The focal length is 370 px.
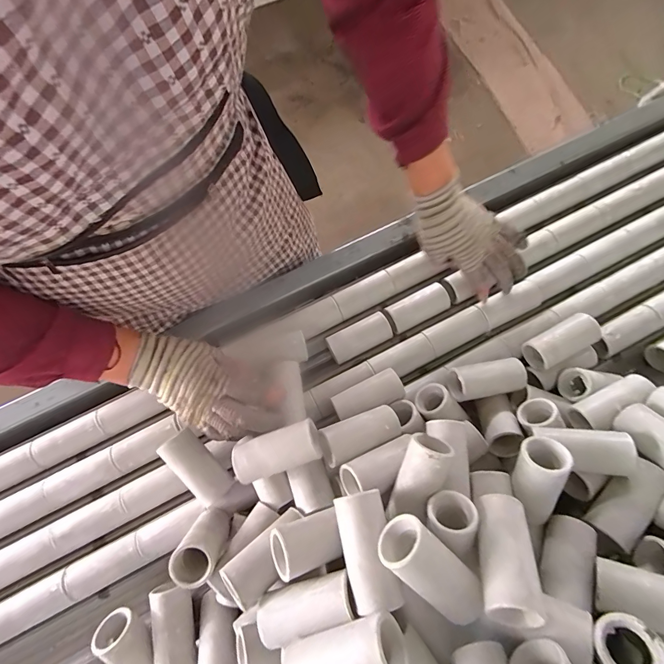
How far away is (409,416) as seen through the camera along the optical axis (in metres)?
0.413

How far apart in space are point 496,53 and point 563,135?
0.485m

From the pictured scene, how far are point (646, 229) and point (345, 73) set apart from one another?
1.348m

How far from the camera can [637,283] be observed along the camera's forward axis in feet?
1.616

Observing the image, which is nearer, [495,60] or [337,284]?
[337,284]

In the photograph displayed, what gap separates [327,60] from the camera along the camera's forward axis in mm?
1455

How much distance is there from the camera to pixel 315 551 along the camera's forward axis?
31.3 cm

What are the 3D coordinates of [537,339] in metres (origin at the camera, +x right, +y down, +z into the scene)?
(0.248, 0.009, 0.447)

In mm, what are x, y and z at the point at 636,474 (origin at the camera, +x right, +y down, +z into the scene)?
(285, 133, 345)

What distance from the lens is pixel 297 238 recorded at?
50.0 cm

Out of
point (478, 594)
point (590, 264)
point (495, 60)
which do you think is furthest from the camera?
point (495, 60)

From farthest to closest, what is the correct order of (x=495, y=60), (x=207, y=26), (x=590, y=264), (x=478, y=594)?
(x=495, y=60), (x=590, y=264), (x=478, y=594), (x=207, y=26)

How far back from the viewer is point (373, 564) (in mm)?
283

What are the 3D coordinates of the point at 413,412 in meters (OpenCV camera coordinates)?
(0.091, 0.090, 0.415)

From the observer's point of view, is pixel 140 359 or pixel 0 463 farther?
pixel 0 463

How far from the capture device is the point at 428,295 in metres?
0.501

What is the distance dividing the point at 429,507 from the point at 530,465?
98mm

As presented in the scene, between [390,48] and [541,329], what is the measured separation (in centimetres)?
35.8

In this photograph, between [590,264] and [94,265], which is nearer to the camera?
[94,265]

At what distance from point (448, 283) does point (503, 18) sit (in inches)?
65.48

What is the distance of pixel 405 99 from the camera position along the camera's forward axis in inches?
13.38

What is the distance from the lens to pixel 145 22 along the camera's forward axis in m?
0.155

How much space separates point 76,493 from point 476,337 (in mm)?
522
